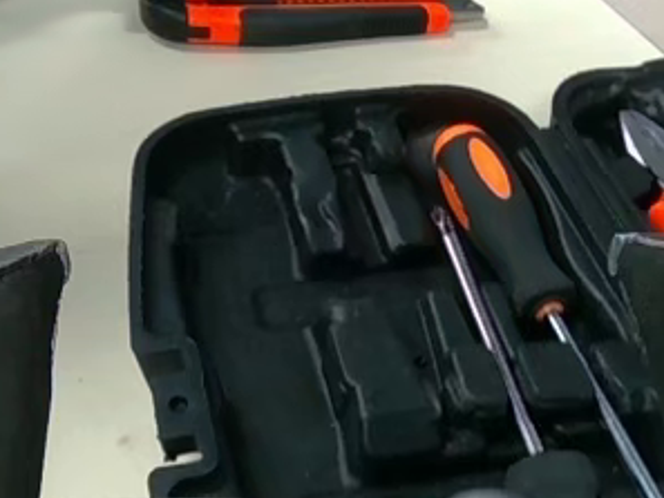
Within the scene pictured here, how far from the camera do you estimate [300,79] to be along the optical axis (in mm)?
360

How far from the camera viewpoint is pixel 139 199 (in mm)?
261

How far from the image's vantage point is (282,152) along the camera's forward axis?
290 millimetres

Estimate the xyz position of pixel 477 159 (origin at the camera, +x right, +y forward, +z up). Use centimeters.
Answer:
(4.7, 28.9, 2.9)

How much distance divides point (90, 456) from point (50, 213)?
9.8 cm

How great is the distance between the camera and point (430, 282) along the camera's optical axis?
0.873ft

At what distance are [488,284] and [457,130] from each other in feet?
0.213

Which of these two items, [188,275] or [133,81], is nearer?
[188,275]

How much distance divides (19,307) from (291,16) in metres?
0.303

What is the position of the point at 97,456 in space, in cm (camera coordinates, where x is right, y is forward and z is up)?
(-6.1, 22.9, -5.4)

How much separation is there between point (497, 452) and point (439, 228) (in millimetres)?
76

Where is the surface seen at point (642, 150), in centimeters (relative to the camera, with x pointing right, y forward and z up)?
(10.4, 30.1, 3.3)

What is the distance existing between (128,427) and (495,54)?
232 mm

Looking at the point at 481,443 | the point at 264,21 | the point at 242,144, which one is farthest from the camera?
the point at 264,21

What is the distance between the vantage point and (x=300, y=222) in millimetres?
274

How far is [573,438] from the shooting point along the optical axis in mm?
228

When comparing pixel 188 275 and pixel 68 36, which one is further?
pixel 68 36

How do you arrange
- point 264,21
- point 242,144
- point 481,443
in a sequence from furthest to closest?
point 264,21
point 242,144
point 481,443

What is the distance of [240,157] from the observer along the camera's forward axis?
0.969 ft

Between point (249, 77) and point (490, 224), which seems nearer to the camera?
point (490, 224)

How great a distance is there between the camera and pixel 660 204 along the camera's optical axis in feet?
0.912

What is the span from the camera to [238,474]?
0.723 ft

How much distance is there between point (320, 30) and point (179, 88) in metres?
0.066
